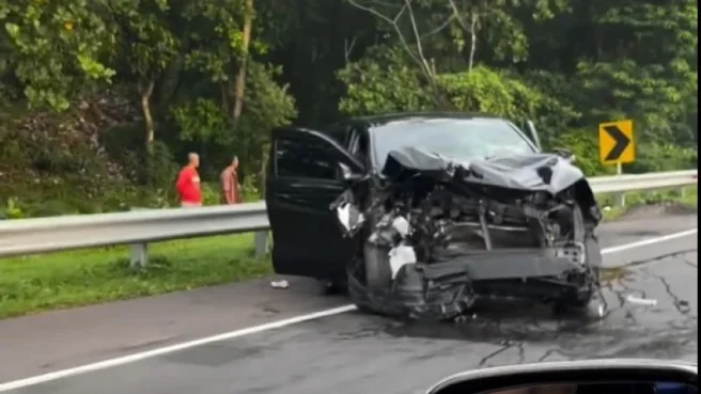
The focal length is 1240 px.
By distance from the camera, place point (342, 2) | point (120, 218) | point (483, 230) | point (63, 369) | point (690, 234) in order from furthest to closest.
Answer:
point (342, 2)
point (690, 234)
point (120, 218)
point (483, 230)
point (63, 369)

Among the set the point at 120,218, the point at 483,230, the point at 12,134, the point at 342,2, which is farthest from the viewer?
the point at 342,2

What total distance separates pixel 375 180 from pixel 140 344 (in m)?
2.38

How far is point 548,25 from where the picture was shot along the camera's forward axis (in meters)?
37.4

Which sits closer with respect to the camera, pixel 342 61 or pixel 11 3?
pixel 11 3

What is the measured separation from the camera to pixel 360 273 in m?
10.0

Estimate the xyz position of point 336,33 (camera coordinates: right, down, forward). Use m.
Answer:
(-0.42, -4.77, 36.03)

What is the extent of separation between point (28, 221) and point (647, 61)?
27877 mm

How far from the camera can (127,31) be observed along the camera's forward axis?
92.6ft

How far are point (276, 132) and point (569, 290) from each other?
3523 mm

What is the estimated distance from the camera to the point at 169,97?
32.7m

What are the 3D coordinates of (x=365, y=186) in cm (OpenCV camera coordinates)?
(12, -9, 995)

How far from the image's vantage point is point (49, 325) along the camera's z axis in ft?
31.0

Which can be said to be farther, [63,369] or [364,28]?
[364,28]

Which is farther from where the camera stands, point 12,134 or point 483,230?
point 12,134

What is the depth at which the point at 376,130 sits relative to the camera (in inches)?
431

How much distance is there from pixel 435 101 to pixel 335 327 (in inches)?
847

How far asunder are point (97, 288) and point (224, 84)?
2033 centimetres

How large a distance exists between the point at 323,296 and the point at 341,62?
1037 inches

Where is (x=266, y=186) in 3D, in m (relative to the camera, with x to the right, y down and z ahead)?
(-0.79, -0.10, 11.62)

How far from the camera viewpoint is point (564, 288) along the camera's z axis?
9367 mm

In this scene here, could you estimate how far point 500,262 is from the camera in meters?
9.30

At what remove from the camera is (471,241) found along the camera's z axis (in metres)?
9.47
